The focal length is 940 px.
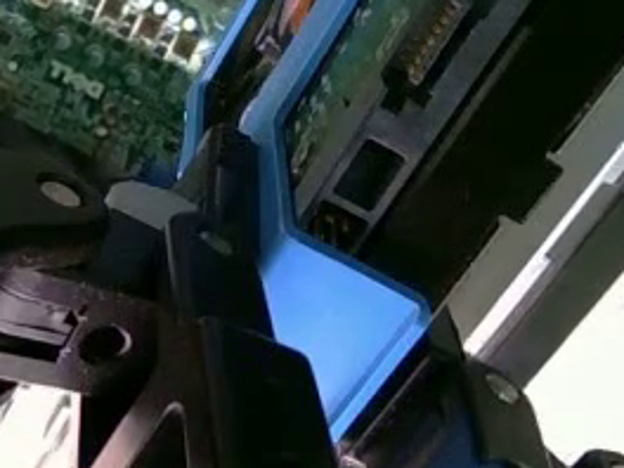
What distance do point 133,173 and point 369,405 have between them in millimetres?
336

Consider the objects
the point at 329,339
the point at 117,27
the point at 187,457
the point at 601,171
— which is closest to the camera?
the point at 187,457

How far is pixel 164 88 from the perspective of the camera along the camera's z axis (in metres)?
0.44

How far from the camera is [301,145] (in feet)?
0.50

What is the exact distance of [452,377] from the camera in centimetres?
13.2

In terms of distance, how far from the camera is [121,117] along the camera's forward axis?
0.44 metres

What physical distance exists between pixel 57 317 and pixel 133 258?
0.042ft

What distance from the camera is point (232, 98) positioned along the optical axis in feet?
0.68

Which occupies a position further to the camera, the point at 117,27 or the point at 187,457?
the point at 117,27

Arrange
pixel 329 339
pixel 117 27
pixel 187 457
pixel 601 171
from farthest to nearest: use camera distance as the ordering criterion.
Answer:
pixel 117 27 → pixel 601 171 → pixel 329 339 → pixel 187 457

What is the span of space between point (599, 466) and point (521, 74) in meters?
0.05

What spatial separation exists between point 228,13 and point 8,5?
0.10 m

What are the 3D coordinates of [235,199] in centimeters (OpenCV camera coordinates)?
(-1.2, -0.5, 13.9)

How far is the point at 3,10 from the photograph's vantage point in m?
0.42

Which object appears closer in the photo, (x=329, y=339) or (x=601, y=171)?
(x=329, y=339)

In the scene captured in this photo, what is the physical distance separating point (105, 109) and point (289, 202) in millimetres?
320

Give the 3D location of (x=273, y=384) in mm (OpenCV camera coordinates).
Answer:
(-4, 15, 92)

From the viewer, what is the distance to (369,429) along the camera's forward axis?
5.40 inches

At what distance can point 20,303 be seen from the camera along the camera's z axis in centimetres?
10.4

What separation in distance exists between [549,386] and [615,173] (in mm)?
273

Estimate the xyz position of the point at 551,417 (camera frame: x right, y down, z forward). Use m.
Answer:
(0.143, 0.110, 0.565)

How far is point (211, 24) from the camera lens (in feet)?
1.41
